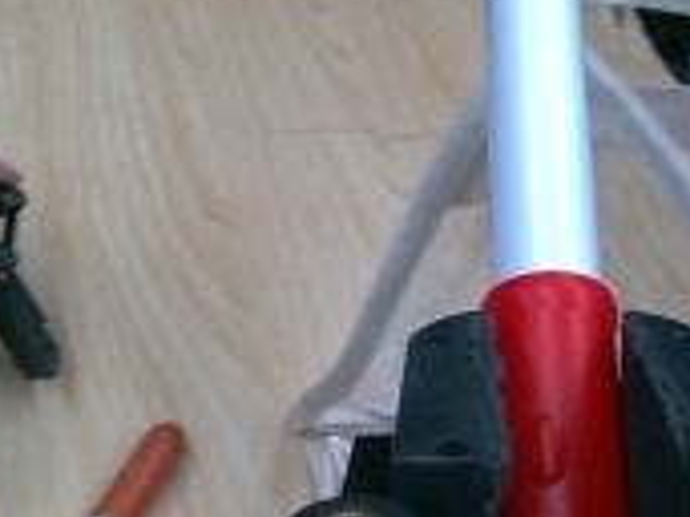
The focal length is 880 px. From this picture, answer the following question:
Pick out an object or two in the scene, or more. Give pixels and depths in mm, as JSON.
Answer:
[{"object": "red cap", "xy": [558, 446], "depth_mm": 96}]

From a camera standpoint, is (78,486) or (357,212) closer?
(78,486)

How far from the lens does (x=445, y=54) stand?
0.574 m

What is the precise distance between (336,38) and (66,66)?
0.524 feet

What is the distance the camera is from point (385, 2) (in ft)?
1.968

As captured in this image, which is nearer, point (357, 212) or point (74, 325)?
point (74, 325)

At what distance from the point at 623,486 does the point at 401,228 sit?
16.8 centimetres

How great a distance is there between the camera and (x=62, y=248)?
1.344 feet

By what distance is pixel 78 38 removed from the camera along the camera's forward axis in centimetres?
51.1

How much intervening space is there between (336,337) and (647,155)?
21.9 cm

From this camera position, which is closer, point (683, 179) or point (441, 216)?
point (683, 179)

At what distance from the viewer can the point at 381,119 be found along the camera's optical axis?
0.516m

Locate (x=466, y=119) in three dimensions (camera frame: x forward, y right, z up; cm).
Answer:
(23.7, 3.3, 3.7)

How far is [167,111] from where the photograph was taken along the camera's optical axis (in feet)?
1.591

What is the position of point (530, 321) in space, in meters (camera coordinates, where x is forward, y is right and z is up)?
(0.108, 0.023, -0.008)

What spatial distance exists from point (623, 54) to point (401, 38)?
165mm

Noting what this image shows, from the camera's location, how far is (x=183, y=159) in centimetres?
46.3

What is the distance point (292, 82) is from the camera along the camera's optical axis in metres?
0.523
